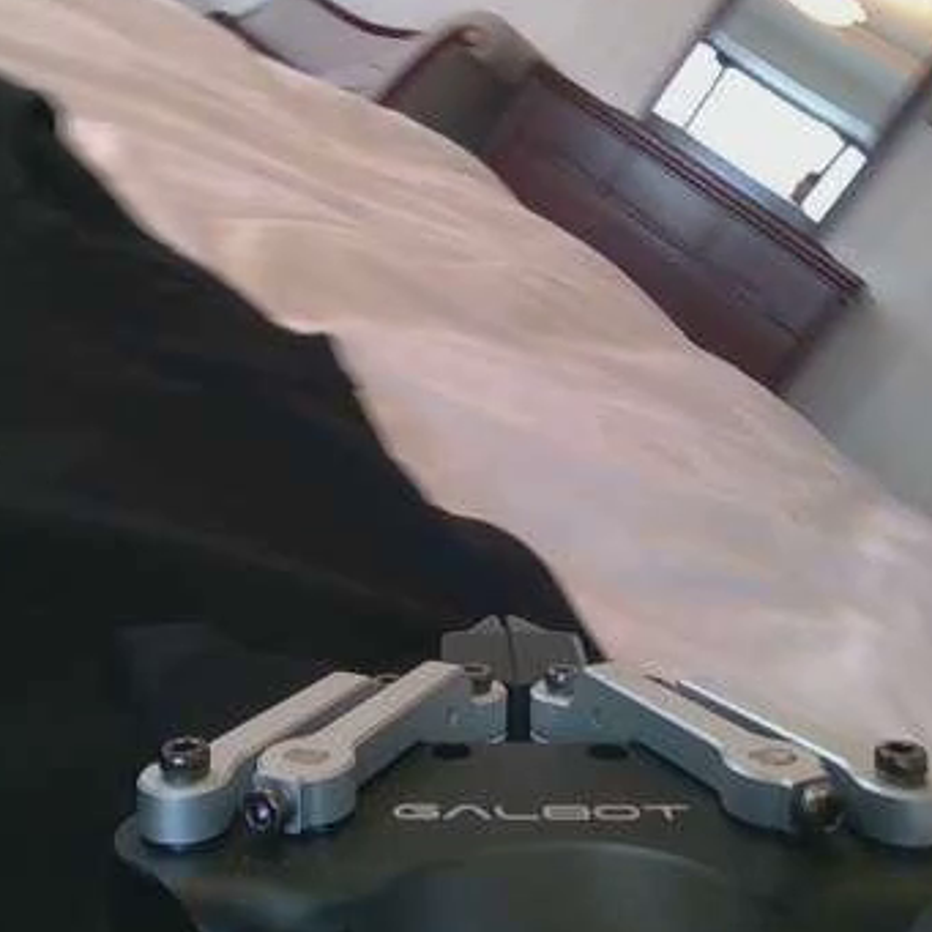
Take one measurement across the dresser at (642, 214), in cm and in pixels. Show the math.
Real size: about 108.9 cm
Edge pixels: (503, 119), (821, 337)
Size in pixels = sqrt((821 - 503)^2 + (337 - 119)^2) = 386 px
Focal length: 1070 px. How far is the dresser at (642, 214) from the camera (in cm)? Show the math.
Distance from the camera = focal length * real size / size in pixels = 1070 * 108.9 / 386 = 301.9 cm
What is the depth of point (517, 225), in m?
1.236
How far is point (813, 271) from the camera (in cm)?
280.2
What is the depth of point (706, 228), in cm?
290.2
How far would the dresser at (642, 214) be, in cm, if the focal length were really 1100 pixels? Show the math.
Distance from the camera = focal length * real size / size in pixels = 1100 * 108.9 / 386 = 310.3 cm
